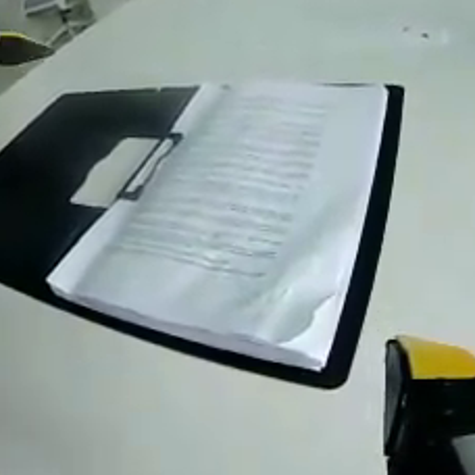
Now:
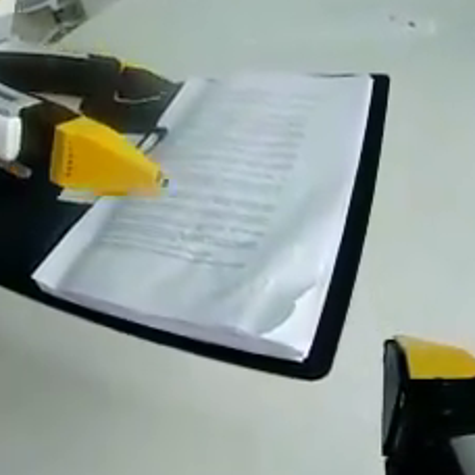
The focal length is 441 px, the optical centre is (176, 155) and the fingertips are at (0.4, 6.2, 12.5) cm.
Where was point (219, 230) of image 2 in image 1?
[237, 238]
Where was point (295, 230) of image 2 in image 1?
[313, 240]
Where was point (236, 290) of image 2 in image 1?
[254, 299]
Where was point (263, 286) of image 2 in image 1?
[281, 295]
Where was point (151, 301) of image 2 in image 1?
[167, 307]
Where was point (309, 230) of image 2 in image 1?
[327, 240]
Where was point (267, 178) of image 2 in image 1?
[283, 186]
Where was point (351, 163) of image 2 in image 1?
[367, 174]
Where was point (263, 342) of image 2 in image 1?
[280, 351]
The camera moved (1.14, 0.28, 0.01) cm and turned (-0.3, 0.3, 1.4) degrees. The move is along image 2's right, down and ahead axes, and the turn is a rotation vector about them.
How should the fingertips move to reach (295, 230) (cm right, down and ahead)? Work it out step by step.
Same point in image 1: (313, 240)
Lens distortion: too large to triangulate
Estimated depth ≈ 27.9 cm
Right of the camera ≈ 7.8 cm
Down from the camera ≈ 4.9 cm
From the fingertips = (right, down, depth) − fingertips = (7.8, 4.9, 27.9) − (0.4, 6.2, 12.5) = (7.4, -1.3, 15.4) cm
Would the fingertips close on that exact spot? no
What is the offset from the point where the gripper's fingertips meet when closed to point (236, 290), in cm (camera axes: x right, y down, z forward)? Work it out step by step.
Same point in image 1: (254, 299)
Lens distortion: too large to triangulate
Estimated depth ≈ 25.3 cm
Right of the camera ≈ 3.6 cm
Down from the camera ≈ 8.1 cm
From the fingertips = (right, down, depth) − fingertips = (3.6, 8.1, 25.3) − (0.4, 6.2, 12.5) = (3.2, 1.9, 12.8) cm
Would the fingertips close on that exact spot? no
